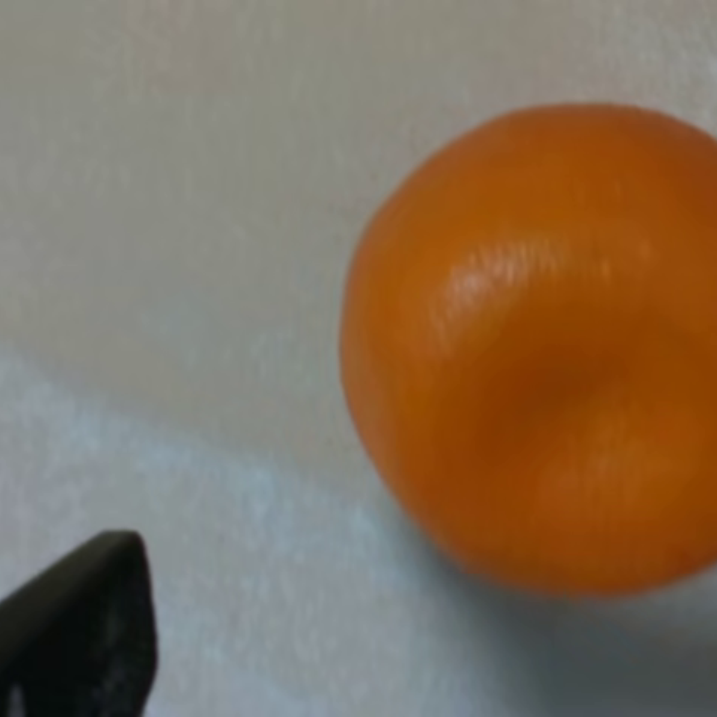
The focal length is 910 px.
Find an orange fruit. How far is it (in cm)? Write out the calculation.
Pixel: (622, 456)
Opposite edges: (587, 106), (587, 593)
Size in pixels = 593 - 106 = 487 px
Real size ≈ 7.0 cm
Depth = focal length * real size / size in pixels = 910 * 7.0 / 487 = 13.1 cm
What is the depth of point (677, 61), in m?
0.17
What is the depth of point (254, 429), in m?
0.19
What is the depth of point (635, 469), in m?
0.12
